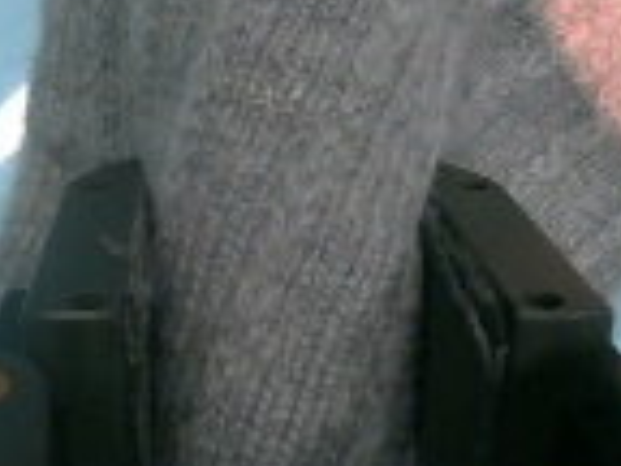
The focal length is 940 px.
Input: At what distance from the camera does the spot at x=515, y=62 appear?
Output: Approximately 11.5 cm.
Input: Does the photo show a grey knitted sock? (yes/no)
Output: Yes.
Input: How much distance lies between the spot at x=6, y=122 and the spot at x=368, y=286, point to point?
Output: Approximately 8.8 cm.
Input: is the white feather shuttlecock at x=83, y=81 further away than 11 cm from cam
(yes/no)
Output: Not visible.
